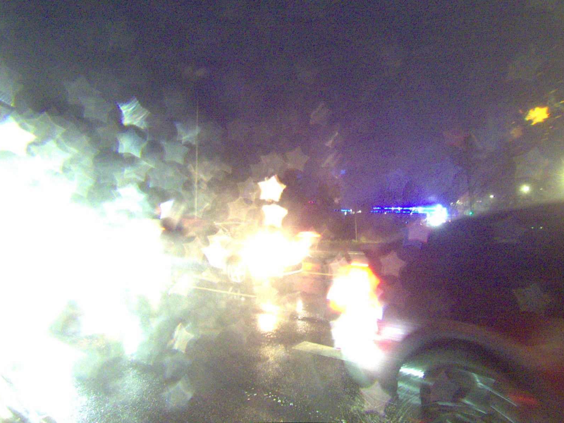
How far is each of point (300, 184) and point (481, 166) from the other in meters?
21.2

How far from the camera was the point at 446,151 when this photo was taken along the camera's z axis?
101 ft

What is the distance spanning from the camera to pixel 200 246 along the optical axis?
28.1 feet

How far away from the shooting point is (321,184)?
136 feet

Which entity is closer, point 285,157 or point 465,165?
point 465,165

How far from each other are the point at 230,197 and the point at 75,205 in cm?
4143

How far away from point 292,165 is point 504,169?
2340 centimetres

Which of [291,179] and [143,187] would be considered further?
[143,187]

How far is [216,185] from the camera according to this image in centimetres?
5002

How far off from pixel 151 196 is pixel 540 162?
50.4m

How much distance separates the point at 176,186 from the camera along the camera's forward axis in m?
56.8

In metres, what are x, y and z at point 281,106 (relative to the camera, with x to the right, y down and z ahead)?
(-0.01, -0.59, 2.03)

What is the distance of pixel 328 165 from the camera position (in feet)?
137

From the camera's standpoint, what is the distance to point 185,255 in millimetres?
8906

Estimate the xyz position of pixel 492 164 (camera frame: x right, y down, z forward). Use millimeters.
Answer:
(17919, -3925, 29249)

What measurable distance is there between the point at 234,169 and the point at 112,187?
27.6 m

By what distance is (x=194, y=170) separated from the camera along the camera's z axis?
19.9 m

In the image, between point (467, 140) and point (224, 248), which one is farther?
point (467, 140)

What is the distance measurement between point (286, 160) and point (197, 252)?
120ft

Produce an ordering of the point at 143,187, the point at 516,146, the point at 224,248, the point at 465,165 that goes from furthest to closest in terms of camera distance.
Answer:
the point at 143,187 → the point at 516,146 → the point at 465,165 → the point at 224,248

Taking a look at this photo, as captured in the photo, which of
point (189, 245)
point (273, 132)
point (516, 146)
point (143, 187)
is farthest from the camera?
point (143, 187)

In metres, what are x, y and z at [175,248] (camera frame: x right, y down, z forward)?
(-2.73, 0.92, 9.12)

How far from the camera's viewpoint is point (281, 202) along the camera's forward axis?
143 feet
